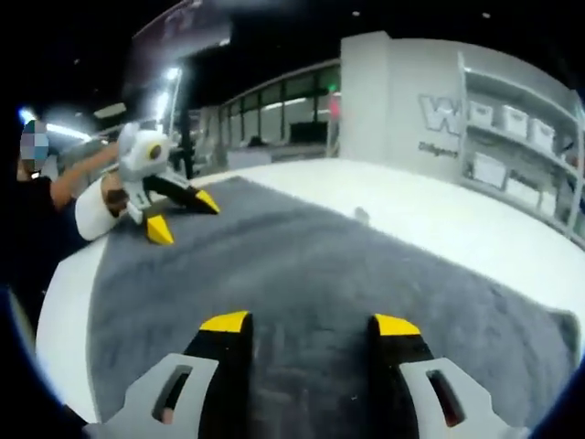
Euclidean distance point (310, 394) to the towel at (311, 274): 4.1 inches
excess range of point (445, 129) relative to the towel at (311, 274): 56.0 inches
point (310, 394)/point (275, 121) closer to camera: Point (310, 394)
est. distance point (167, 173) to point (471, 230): 20.8 inches
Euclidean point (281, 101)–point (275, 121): 18.8 inches
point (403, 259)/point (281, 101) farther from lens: Point (281, 101)
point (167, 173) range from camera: 10.0 inches
